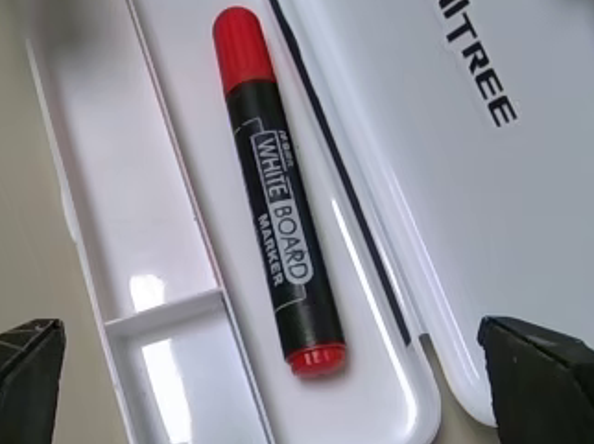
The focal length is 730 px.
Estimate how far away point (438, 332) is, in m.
0.20
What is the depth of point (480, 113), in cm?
18.9
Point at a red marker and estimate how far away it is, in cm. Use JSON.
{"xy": [286, 234], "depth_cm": 21.4}
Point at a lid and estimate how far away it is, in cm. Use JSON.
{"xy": [556, 179], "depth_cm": 17.2}
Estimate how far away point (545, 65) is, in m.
0.17
